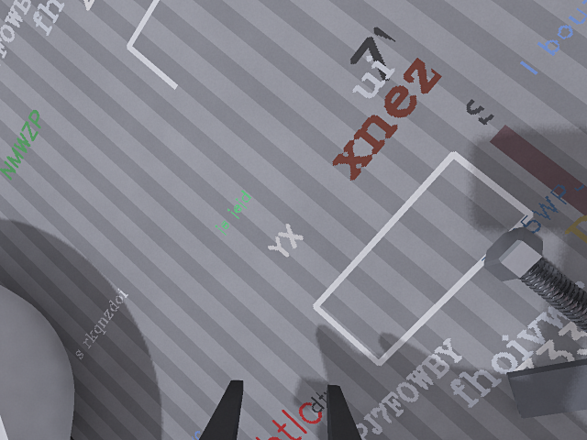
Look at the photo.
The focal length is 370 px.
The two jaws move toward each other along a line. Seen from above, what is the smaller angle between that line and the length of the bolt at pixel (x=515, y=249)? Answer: About 36°.
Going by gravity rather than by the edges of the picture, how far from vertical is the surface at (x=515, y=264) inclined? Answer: About 90°.
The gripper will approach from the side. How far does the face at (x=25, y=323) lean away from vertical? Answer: About 35°.
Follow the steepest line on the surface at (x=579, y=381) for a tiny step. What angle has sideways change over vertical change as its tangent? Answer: About 90°.
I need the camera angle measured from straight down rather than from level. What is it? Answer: About 15°.
